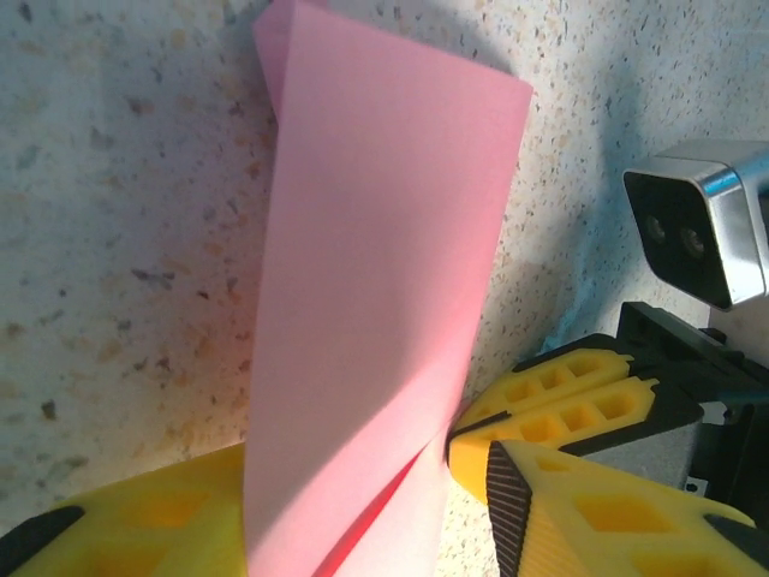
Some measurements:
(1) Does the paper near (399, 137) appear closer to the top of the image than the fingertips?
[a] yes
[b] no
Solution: [a] yes
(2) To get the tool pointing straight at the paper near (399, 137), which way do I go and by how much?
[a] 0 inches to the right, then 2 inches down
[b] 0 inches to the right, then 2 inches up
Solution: [b] 0 inches to the right, then 2 inches up
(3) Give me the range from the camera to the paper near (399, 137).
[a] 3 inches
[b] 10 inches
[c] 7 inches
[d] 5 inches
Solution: [a] 3 inches
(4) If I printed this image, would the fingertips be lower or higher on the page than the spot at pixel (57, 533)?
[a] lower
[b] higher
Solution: [b] higher
